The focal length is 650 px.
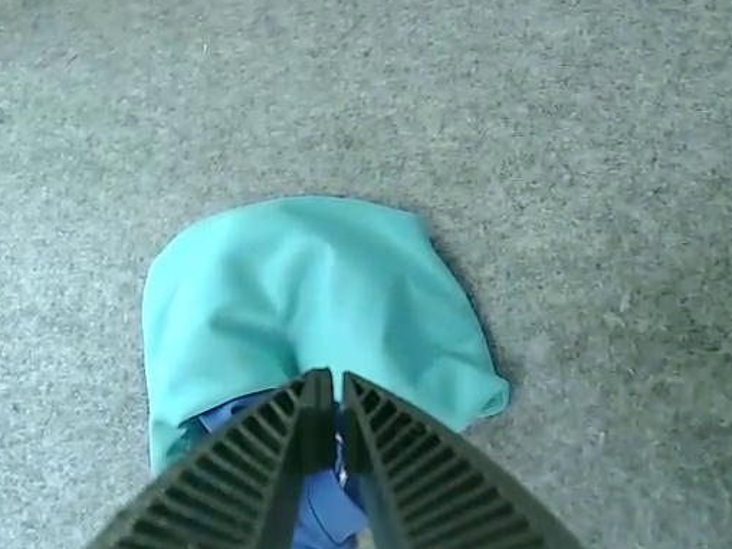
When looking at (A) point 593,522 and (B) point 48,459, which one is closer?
(A) point 593,522

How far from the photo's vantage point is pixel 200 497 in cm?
9.4

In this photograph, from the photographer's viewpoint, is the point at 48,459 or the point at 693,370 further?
the point at 48,459

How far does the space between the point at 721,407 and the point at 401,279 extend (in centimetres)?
16.0

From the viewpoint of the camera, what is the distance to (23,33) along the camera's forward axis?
494mm

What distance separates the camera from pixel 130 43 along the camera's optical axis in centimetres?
46.5

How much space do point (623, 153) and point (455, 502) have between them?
1.004ft

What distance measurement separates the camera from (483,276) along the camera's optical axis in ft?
1.14

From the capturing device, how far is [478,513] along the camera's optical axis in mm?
91

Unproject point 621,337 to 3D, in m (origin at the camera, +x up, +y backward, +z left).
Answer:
(-0.031, -0.322, -0.127)

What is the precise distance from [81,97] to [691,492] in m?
0.44

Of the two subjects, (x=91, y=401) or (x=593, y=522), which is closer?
(x=593, y=522)

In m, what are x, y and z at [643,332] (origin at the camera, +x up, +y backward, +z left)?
(-0.029, -0.320, -0.137)

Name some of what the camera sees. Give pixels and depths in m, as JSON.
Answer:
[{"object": "teal shirt", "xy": [309, 299], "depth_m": 0.300}, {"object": "blue shirt", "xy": [324, 515], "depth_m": 0.286}]

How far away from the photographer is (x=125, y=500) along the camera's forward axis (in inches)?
14.01

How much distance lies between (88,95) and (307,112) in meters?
0.17

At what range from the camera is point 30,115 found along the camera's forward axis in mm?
465

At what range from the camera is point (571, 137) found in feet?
1.19
